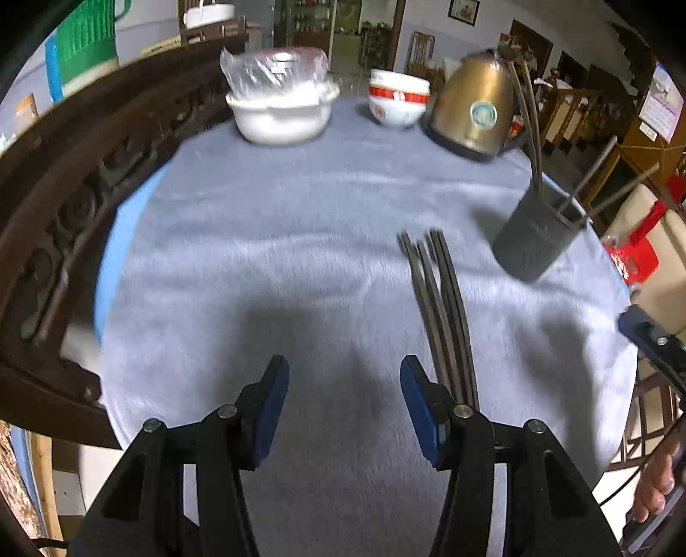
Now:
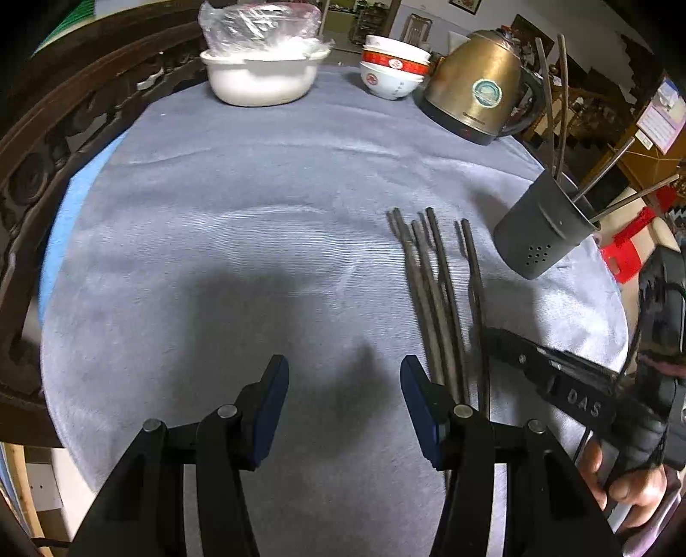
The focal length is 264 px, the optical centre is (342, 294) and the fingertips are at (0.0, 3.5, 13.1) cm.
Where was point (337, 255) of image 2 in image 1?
[358, 273]
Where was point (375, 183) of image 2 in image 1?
[386, 210]
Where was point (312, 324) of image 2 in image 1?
[338, 330]
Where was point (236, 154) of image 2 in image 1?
[266, 190]
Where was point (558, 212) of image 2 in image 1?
[544, 221]
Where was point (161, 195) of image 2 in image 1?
[205, 226]
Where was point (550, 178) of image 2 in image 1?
[533, 191]
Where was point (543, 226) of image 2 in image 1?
[533, 234]
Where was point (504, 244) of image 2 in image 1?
[502, 253]
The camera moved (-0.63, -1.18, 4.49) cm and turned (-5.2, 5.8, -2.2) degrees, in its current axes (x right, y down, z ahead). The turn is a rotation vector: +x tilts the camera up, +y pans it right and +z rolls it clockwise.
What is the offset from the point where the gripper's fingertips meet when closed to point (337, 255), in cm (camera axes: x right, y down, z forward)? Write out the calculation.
In image 1: (358, 273)
Lens distortion: small
With the camera's turn undone = (358, 273) rotated by (5.2, -5.8, 2.2) degrees = (333, 249)
Disparity in y = 249 - 255 = -6 px, too small to triangulate
Estimated depth ~ 18.9 cm
Right of the camera = (x - centre x) * depth / focal length = (337 - 342) * 18.9 / 264 = -0.4 cm
Down from the camera = (y - centre y) * depth / focal length = (255 - 294) * 18.9 / 264 = -2.8 cm
From the fingertips = (right, down, depth) - fingertips = (-0.4, -2.8, 18.9) - (0.0, 3.5, 13.1) = (-0.4, -6.3, 5.8) cm
Between the fingers? no
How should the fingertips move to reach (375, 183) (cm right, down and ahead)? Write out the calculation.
In image 1: (386, 210)
Lens distortion: small
With the camera's turn undone = (386, 210) rotated by (5.2, -5.8, 2.2) degrees = (364, 185)
Disparity in x = 364 - 375 = -11 px
Pixels from centre = 364 - 342 = 22 px
Depth = (focal length * move right - pixels from centre * move ahead) / disparity = (264 * (-0.63) - 22 * 4.49) / (-11) = (-166.32 - 98.78) / (-11) = -265.1 / (-11) = 24.1 cm
Right of the camera ~ 3.2 cm
Down from the camera ~ -10.8 cm
From the fingertips = (right, down, depth) - fingertips = (3.2, -10.8, 24.1) - (0.0, 3.5, 13.1) = (3.2, -14.3, 11.0) cm
Between the fingers? no
